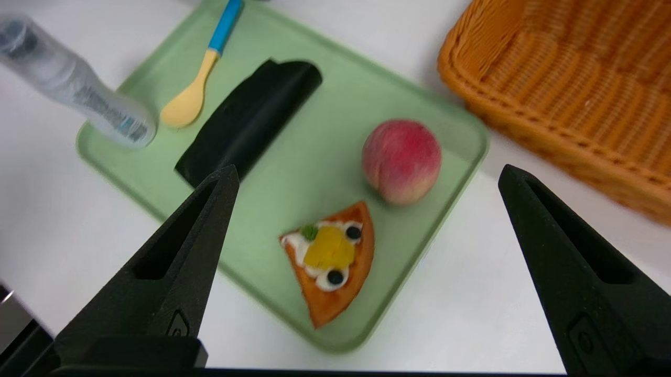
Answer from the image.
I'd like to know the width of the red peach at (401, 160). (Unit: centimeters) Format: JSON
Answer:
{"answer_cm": 7.0}
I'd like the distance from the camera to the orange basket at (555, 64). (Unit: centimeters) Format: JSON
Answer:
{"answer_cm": 35.5}
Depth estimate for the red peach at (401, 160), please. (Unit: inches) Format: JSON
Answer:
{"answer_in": 10.8}
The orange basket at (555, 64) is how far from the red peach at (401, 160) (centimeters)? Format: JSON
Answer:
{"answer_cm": 22.3}
